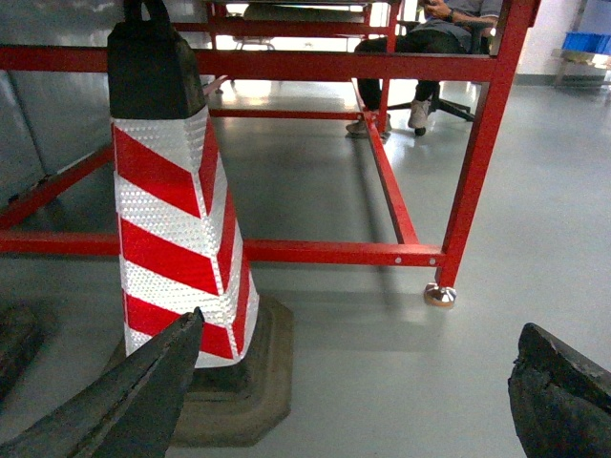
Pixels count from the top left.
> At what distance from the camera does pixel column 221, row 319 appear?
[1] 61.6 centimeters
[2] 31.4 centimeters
[1] 61.6 centimeters
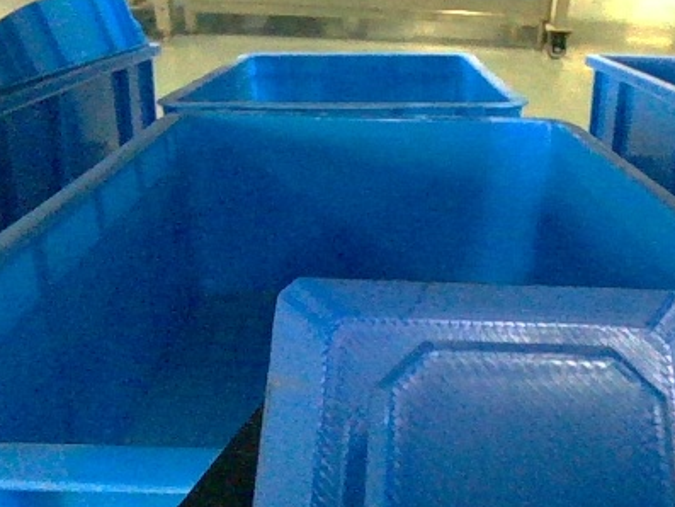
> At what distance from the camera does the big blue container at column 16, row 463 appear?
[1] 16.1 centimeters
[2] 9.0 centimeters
[1] 16.1 centimeters
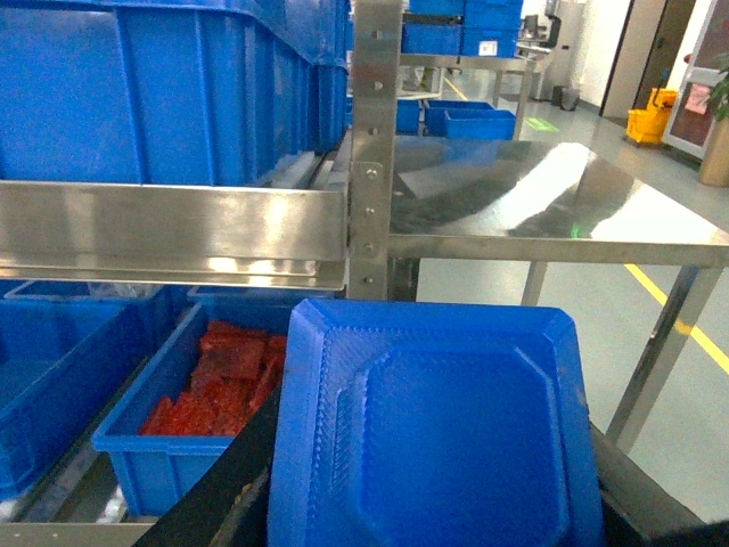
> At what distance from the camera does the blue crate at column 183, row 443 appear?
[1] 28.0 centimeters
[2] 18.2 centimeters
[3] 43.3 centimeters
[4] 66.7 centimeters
[4] 66.7 centimeters
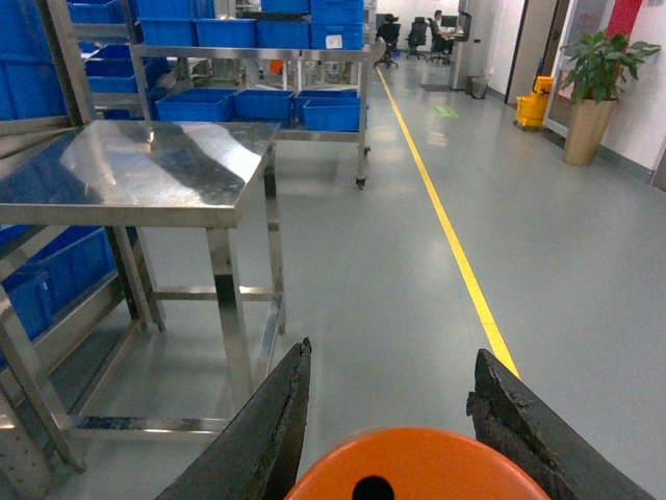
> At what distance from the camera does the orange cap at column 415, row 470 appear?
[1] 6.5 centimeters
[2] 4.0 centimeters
[1] 6.5 centimeters
